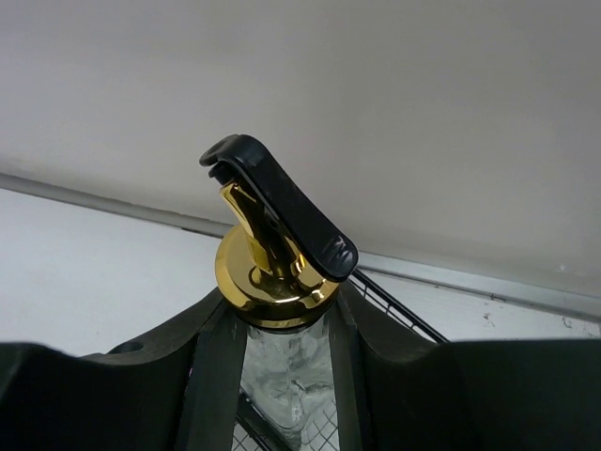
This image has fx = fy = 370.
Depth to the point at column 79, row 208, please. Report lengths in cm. 49.6 cm.
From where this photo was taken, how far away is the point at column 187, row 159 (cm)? 39.9 cm.
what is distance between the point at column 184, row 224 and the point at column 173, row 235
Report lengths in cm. 2.3 cm.
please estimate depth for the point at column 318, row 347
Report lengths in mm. 126 mm.
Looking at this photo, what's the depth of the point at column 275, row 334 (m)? 0.103 m.
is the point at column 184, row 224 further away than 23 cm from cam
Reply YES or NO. YES.
